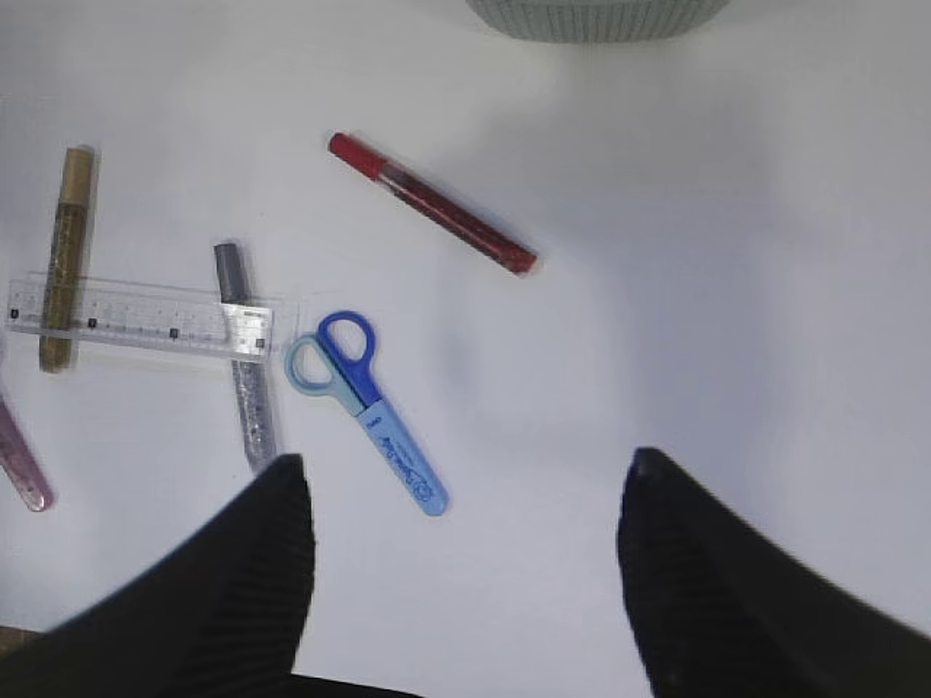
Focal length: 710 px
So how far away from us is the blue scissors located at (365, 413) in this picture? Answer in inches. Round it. That's 15 in.
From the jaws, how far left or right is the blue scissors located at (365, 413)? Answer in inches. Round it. 2 in to the left, approximately.
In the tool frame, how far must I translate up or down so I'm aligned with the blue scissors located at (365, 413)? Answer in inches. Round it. Move 5 in down.
